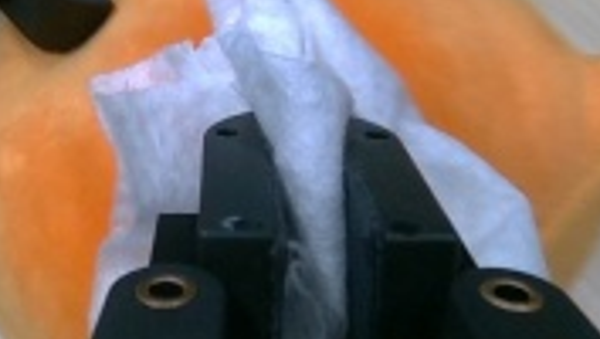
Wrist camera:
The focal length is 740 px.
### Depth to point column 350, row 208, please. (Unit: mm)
Depth: 90 mm.

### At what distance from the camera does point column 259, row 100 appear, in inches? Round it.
4 in from the camera.

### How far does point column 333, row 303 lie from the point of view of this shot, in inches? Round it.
Roughly 4 in.

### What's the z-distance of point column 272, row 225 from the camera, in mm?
The depth is 76 mm.

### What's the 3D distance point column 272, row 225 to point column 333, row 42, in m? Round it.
Roughly 0.05 m.

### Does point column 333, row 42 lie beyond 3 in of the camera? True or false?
True.

